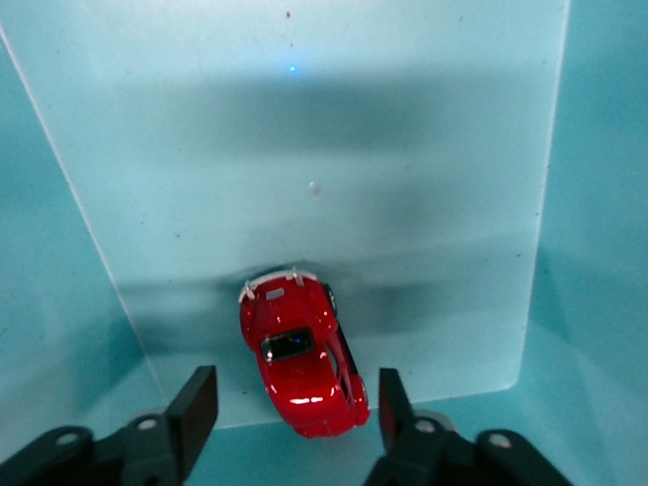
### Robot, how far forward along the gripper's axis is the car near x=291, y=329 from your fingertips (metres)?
0.018 metres

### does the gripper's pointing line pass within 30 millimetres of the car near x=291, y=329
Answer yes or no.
yes

